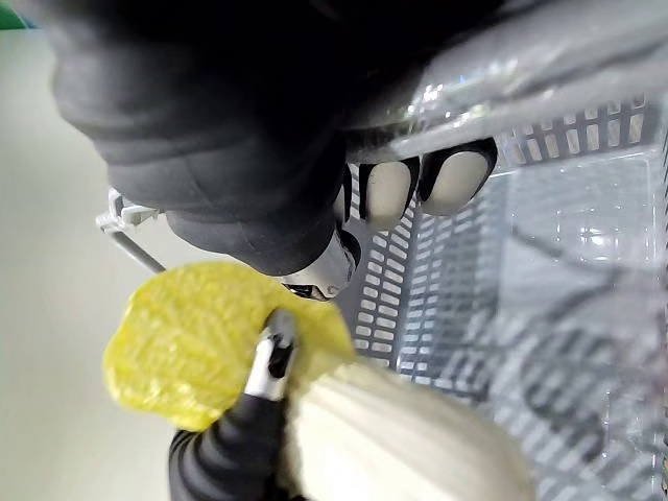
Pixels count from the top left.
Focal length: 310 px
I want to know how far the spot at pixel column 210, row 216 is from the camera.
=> 6.4 cm
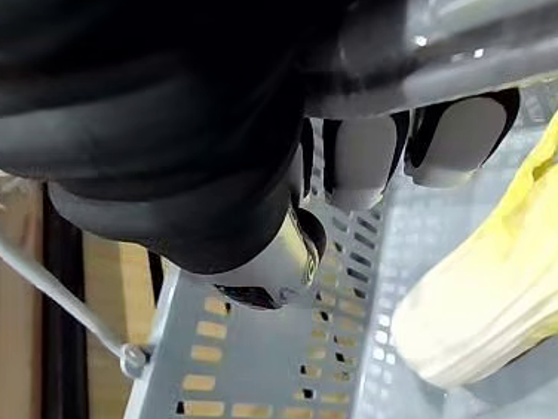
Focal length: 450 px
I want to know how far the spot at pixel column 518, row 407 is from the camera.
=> 27.1 cm
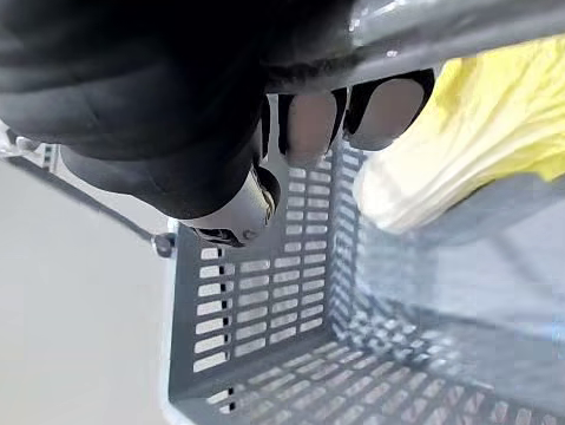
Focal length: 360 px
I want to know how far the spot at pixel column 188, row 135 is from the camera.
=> 6.3 cm
